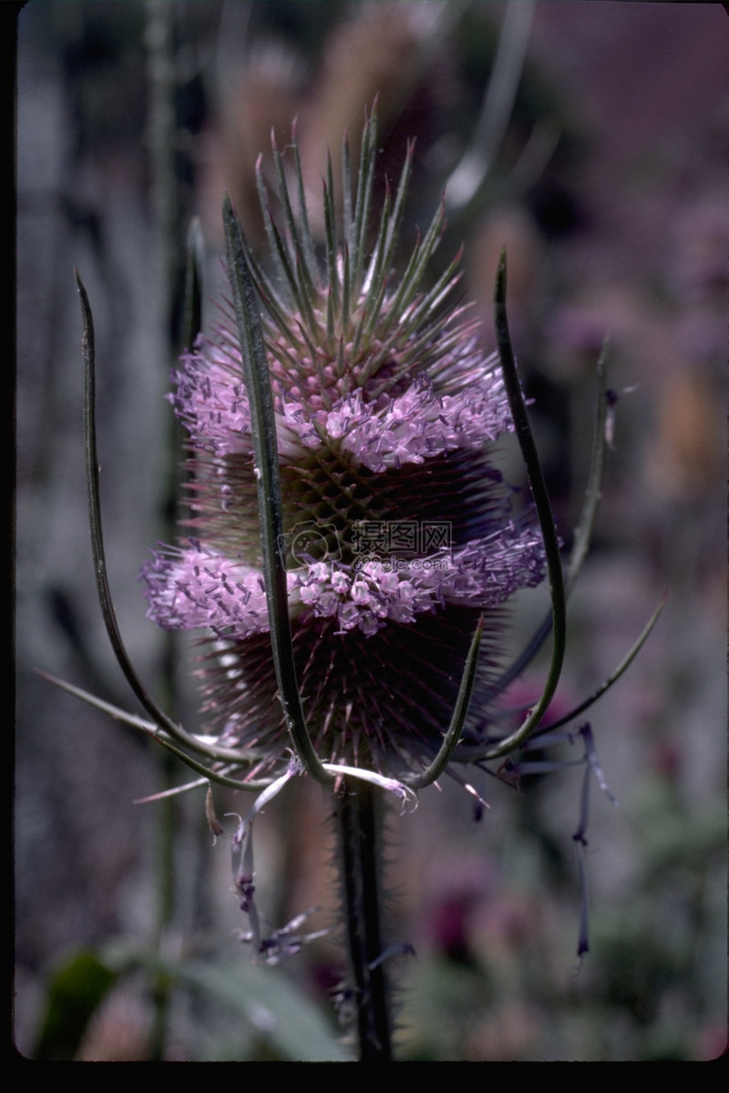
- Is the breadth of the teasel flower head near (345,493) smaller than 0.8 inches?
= no
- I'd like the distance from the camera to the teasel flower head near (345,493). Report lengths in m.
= 0.121
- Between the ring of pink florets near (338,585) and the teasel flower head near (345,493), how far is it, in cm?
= 1.1
